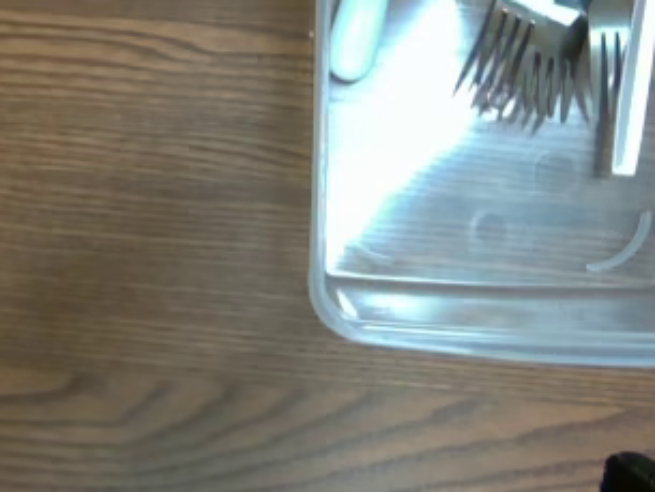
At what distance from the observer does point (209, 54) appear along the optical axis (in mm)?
309

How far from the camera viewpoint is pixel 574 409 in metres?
0.334

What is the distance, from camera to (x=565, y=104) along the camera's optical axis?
32.8cm

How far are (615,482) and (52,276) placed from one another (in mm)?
263

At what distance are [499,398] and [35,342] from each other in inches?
8.35

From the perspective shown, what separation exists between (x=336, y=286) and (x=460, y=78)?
0.110 m

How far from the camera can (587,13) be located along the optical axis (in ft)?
1.056

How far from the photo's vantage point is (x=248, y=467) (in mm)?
316

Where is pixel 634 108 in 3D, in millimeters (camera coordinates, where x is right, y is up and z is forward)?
(134, 60, 318)

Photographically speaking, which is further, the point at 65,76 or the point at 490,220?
the point at 490,220

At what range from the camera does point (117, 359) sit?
0.308m

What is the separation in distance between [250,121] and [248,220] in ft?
0.146

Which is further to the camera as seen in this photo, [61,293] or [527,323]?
[527,323]

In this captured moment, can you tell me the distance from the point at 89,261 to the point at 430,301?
15.5 centimetres

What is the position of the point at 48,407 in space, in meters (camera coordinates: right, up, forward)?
(-0.126, -0.073, 0.305)

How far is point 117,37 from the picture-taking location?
0.303 meters

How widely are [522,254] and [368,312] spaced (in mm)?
76

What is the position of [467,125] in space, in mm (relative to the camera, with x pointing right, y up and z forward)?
(62, 55, 324)

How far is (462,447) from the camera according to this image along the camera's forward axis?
0.328 meters

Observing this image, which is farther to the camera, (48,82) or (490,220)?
(490,220)

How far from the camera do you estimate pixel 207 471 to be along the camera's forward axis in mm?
314
